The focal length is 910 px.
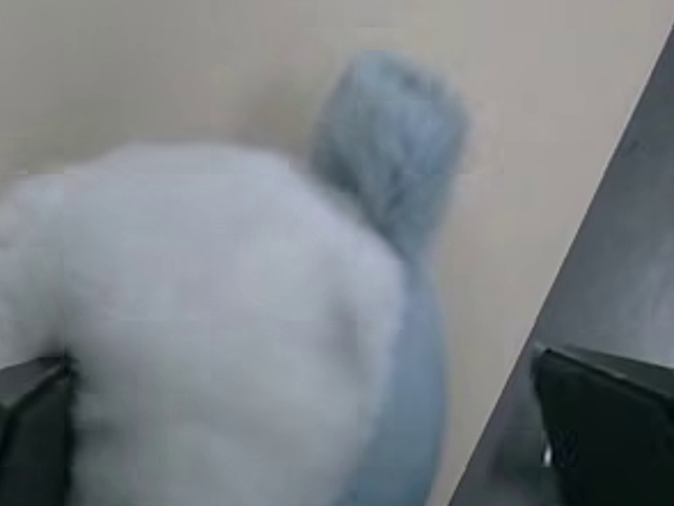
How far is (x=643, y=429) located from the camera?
0.274ft

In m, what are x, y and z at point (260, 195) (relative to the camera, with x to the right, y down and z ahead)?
(-0.008, -0.006, 0.096)

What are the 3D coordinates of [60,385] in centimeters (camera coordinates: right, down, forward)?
(-2.7, 1.3, 8.4)

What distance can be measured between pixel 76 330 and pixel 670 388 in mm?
57

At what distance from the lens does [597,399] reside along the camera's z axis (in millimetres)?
91

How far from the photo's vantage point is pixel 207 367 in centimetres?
8.9

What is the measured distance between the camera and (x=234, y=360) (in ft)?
0.295

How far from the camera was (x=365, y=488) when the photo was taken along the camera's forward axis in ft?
0.307

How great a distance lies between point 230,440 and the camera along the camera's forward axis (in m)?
0.090

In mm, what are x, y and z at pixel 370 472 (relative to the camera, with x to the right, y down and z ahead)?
(3, 23, 94)

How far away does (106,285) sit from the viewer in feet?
0.296

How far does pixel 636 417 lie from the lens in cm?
8.5

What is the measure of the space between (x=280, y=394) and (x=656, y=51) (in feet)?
0.350

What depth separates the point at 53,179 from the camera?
10.2 centimetres
